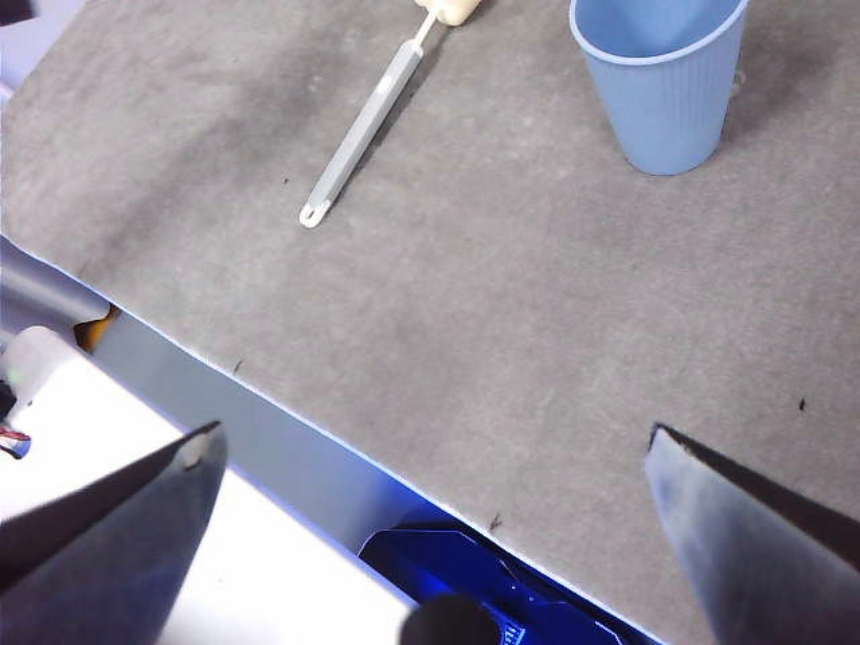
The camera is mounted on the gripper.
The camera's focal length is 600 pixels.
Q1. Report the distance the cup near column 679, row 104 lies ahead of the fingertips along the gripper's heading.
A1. Roughly 20.0 cm

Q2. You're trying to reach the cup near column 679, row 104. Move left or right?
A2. Right

